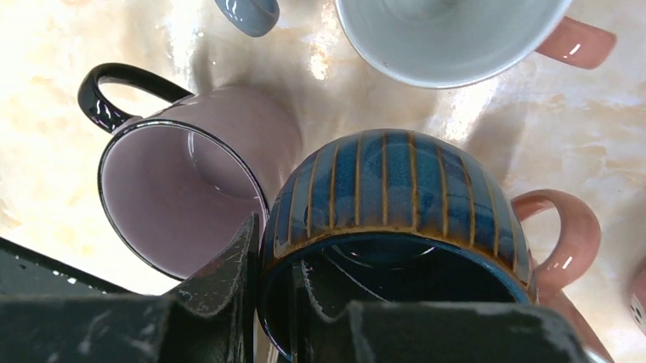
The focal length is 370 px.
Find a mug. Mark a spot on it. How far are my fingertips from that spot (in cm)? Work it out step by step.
Where the fingertips would meet: pixel (276, 225), depth: about 14.9 cm
Mug: pixel (444, 25), depth: about 17.7 cm
Ahead = object depth - fingertip depth = 17.7 - 14.9 = 2.8 cm
Right of the fingertips: about 8.1 cm
Down from the fingertips: about -9.3 cm
Total distance = sqrt(ahead^2 + right^2 + down^2) = sqrt(2.8^2 + 8.1^2 + (-9.3)^2) = 12.6 cm
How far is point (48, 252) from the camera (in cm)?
35.1
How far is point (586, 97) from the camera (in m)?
0.186
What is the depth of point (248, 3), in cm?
14.4
